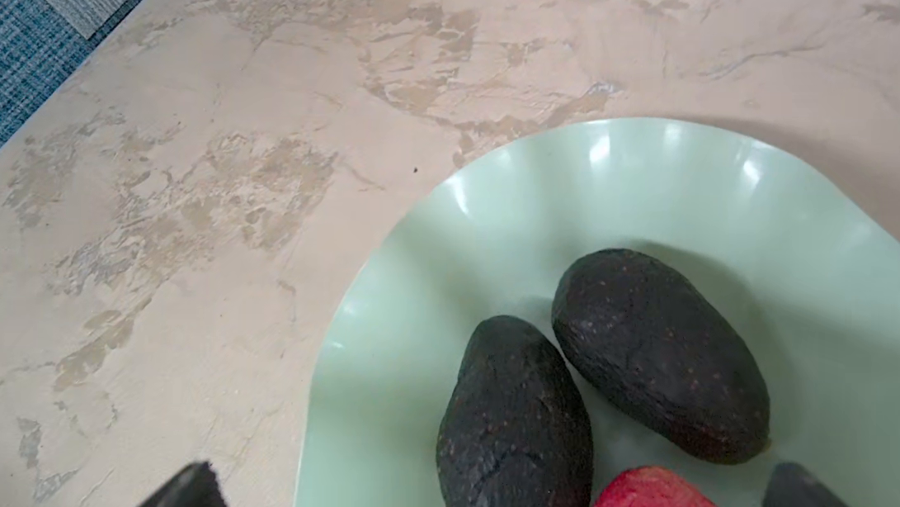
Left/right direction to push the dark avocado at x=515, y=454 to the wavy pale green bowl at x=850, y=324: right.
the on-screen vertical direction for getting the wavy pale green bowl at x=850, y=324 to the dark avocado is down
